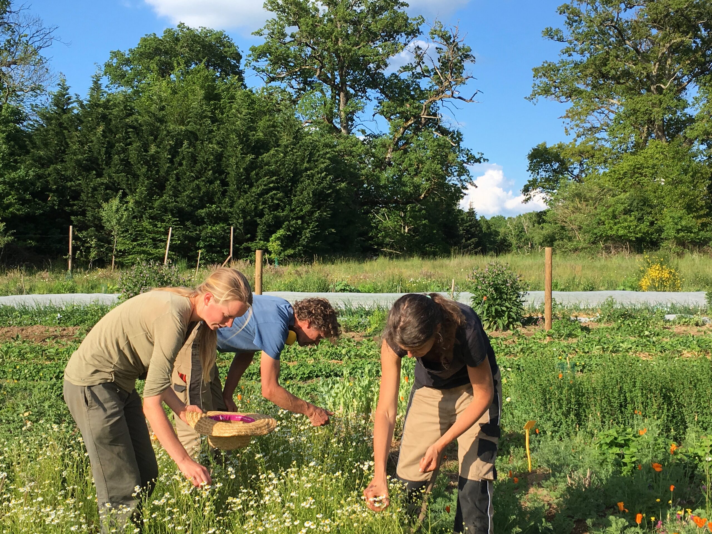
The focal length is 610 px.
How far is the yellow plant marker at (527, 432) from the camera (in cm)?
337.1
